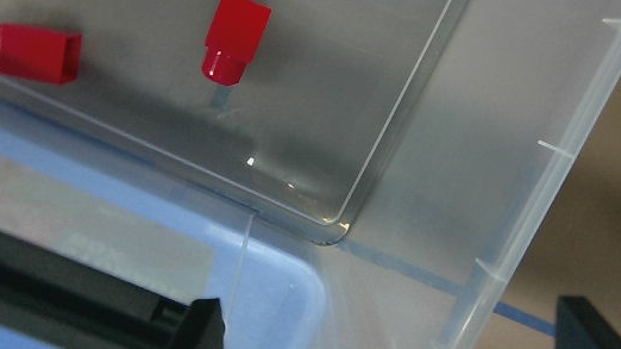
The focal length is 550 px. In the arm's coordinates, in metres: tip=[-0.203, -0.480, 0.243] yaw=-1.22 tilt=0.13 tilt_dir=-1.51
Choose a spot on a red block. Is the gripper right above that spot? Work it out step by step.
Red block: pixel (32, 53)
Where the gripper would land: (323, 137)
Offset right in the image ≈ -0.177 m
Offset up in the image ≈ 0.065 m
Image right, in the arm's axes = (cos(yaw), sin(yaw)) = (cos(-1.22), sin(-1.22)) = (0.344, -0.939)
Image up, in the arm's axes = (-sin(yaw), cos(yaw)) = (0.939, 0.344)
Move = offset right × image right + offset up × image up = -0.177 × (0.344, -0.939) + 0.065 × (0.939, 0.344) = (0.000, 0.189) m
New position = tip + move = (-0.203, -0.480) + (0.000, 0.189) = (-0.203, -0.291) m
Distance to move = √(0.000² + 0.189²) = 0.189 m
Lined up (within 0.02 m)? 0.189 ≥ 0.02, so no
